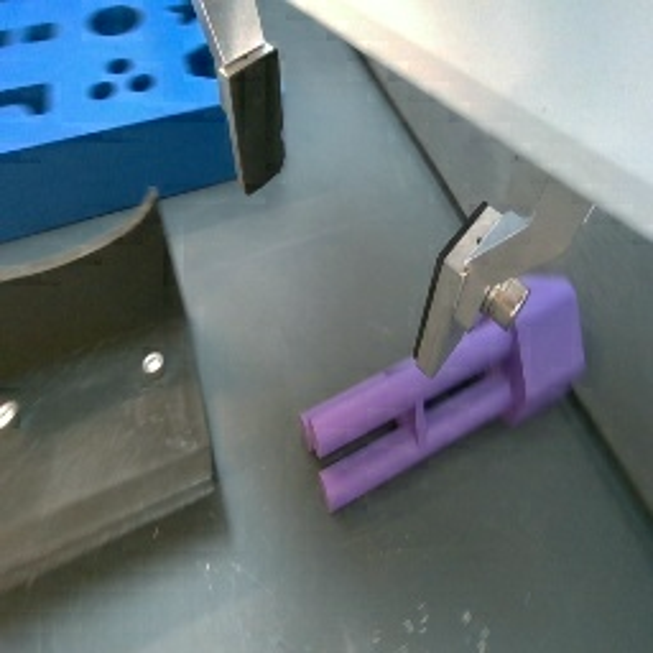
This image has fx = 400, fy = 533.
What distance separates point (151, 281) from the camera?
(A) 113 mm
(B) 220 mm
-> (B) 220 mm
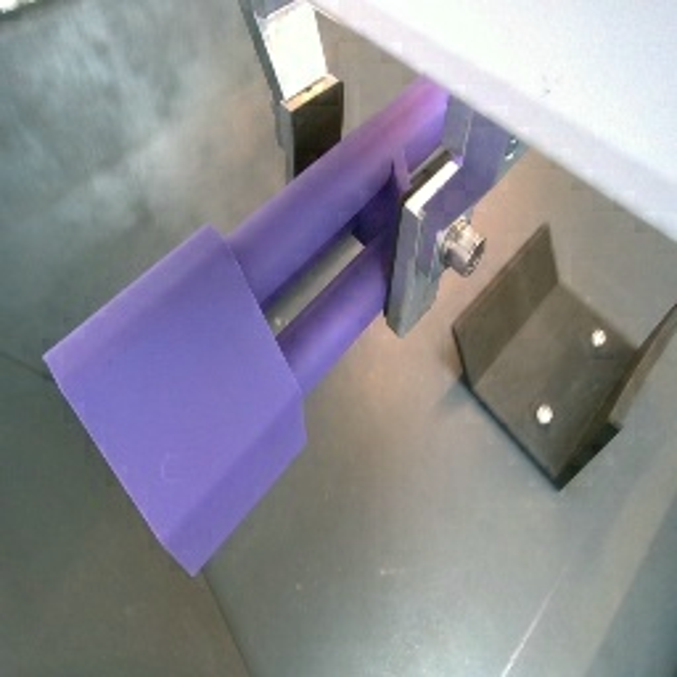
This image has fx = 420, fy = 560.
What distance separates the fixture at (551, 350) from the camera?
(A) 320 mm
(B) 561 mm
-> (A) 320 mm
